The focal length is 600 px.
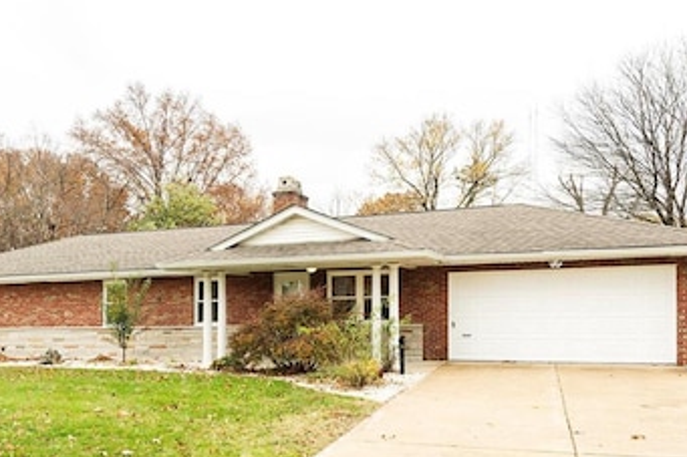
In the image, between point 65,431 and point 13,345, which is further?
point 13,345

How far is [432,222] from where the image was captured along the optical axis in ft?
57.7

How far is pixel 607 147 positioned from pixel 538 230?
1236 centimetres

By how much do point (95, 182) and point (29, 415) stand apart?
93.7ft

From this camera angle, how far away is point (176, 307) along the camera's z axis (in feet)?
52.2

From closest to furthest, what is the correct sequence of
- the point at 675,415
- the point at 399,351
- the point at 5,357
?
the point at 675,415, the point at 399,351, the point at 5,357

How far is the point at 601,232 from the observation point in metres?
14.2

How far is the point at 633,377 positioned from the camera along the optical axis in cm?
1129

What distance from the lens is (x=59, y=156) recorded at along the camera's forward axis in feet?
108

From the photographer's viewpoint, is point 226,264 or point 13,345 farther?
point 13,345

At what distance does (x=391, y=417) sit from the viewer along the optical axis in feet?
25.8

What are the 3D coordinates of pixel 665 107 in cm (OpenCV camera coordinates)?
(1230, -458, 2403)

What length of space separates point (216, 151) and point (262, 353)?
82.8 feet

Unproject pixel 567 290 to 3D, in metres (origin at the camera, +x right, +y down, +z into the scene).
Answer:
(4.95, 1.43, 13.60)

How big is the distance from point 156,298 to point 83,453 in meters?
10.7

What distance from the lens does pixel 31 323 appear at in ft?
55.2

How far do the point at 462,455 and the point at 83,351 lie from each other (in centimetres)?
1338

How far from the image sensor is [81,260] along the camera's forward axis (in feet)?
56.9

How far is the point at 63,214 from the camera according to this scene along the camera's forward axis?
3212 cm

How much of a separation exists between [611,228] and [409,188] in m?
19.4

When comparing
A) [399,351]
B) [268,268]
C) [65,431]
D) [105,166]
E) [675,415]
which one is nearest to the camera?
[65,431]

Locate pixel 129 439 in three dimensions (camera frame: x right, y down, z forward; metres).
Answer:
(-2.37, 2.34, 6.31)

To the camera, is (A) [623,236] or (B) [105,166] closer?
(A) [623,236]
